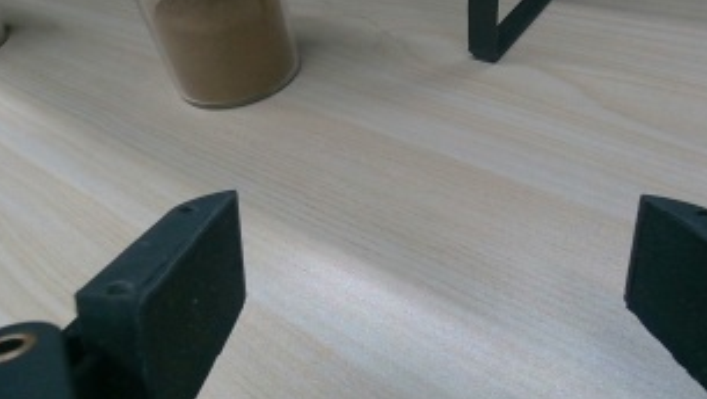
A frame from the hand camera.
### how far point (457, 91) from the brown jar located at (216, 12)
3.8 inches

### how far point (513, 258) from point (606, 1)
6.6 inches

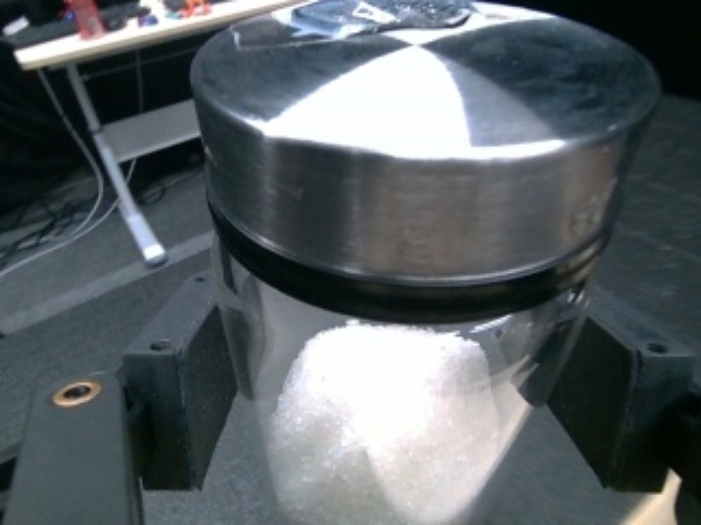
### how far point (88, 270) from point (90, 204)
19.9 inches

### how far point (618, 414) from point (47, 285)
77.8 inches

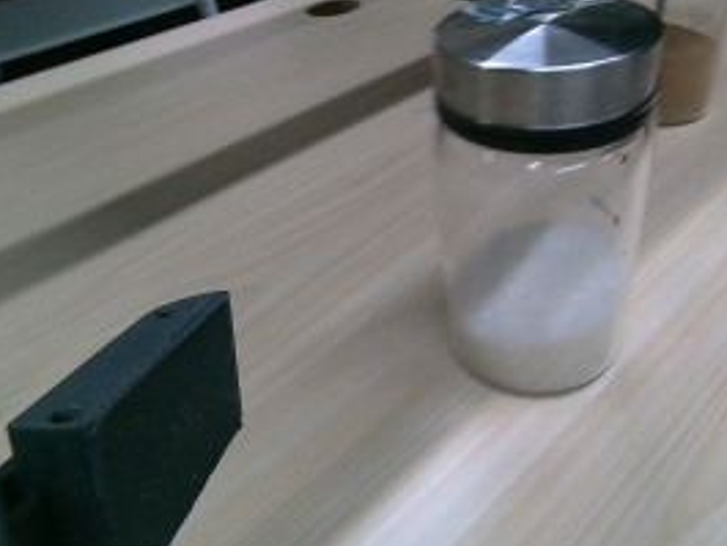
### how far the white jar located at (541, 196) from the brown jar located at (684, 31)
9.6 inches

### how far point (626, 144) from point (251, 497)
6.7 inches

